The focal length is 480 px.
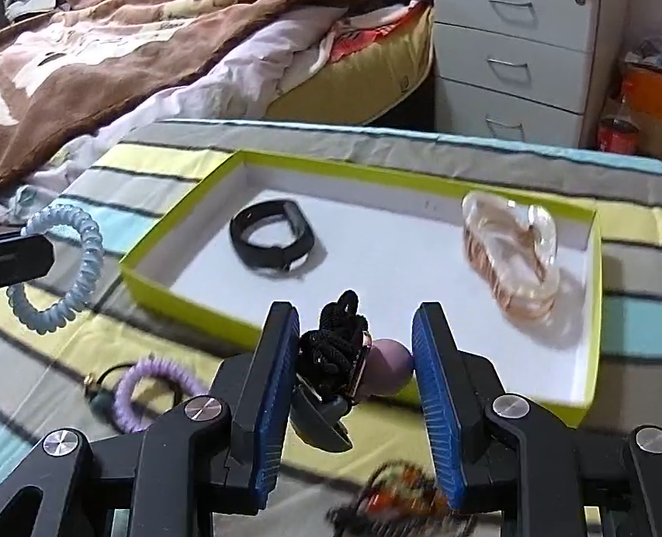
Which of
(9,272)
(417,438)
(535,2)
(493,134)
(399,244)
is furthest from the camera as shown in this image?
(493,134)

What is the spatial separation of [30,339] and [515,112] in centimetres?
103.7

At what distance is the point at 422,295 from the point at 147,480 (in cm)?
23.9

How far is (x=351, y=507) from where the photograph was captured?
0.641ft

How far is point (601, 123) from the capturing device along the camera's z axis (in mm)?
977

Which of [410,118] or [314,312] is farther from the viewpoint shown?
[410,118]

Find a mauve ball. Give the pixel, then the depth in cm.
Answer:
(394,364), 12.2 cm

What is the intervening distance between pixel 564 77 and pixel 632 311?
801 mm

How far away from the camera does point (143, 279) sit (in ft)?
0.897

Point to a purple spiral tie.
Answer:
(146, 391)

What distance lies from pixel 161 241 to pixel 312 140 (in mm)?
187

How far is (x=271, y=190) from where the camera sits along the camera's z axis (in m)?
0.385

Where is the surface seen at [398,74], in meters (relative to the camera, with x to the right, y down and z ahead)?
(0.153, -0.438, 1.014)

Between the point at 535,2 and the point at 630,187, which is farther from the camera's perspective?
the point at 535,2

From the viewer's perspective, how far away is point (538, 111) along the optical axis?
37.68 inches

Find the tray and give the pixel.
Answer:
[588, 298]

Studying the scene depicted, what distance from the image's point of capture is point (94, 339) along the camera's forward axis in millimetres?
284

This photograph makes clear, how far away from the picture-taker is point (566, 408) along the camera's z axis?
19.1 centimetres

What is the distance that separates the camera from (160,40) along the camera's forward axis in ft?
3.167

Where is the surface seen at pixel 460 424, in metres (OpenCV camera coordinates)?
(0.022, 0.028, 0.079)
